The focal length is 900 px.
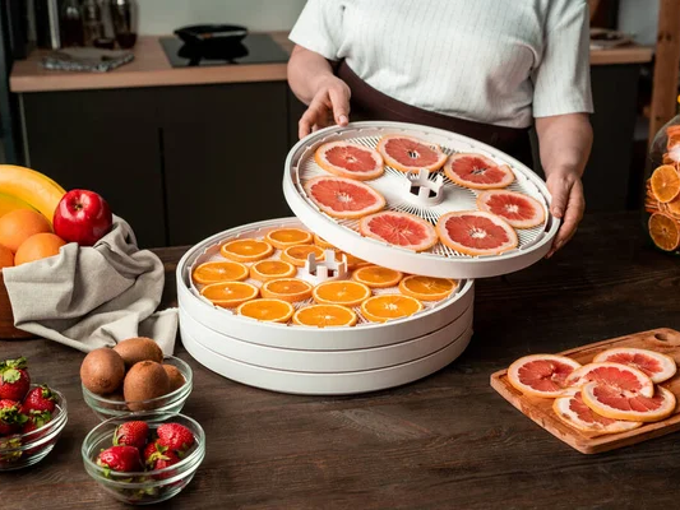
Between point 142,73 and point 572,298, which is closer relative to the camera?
point 572,298

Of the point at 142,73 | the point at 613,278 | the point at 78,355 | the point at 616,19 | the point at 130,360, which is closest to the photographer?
the point at 130,360

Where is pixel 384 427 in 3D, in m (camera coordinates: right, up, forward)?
(0.06, -0.23, 1.19)

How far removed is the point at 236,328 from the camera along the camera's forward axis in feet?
4.07

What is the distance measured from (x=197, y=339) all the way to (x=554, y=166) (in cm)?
74

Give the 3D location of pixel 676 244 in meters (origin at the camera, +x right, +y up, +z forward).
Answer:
(0.65, 0.02, 1.71)

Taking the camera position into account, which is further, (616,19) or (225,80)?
(616,19)

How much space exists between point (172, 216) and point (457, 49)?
1.70 metres

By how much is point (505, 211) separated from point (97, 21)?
2.27 metres

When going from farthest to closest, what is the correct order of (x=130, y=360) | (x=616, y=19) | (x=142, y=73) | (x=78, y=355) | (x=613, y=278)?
(x=616, y=19) → (x=142, y=73) → (x=613, y=278) → (x=78, y=355) → (x=130, y=360)

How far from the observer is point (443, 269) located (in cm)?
131

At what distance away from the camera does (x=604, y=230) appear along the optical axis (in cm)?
188

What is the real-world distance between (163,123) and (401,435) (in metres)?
2.17

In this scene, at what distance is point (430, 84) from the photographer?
1815 millimetres

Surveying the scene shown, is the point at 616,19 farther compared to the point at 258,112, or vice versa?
the point at 616,19

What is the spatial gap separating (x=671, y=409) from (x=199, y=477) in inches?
24.6

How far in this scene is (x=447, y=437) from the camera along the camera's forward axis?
117 cm

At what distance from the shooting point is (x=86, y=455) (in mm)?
1026

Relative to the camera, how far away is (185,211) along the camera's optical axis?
324cm

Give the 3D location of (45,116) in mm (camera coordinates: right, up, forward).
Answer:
(-983, 462, 3003)

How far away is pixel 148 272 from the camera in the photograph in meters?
1.55

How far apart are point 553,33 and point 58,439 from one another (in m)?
1.19

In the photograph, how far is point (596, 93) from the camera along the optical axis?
3.36 meters
